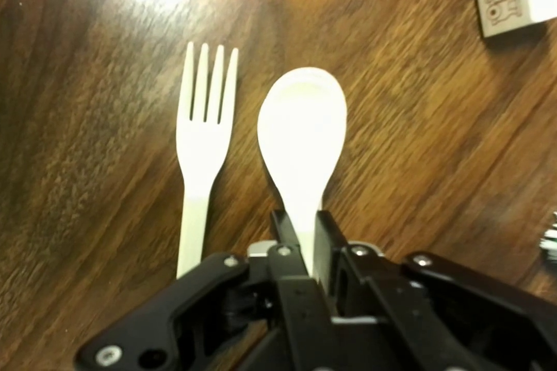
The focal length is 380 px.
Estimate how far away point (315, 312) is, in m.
0.090
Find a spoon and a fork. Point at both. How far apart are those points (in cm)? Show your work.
Spoon: pixel (301, 120), depth: about 17.2 cm
Fork: pixel (203, 130), depth: about 17.1 cm
Difference in the image plane: about 4.5 cm
Depth difference = 17.2 - 17.1 = 0.1 cm
Total distance = sqrt(difference in the image plane^2 + depth difference^2) = sqrt(4.5^2 + 0.1^2) = 4.5 cm
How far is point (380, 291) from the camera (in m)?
0.098
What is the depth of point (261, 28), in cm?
17.0
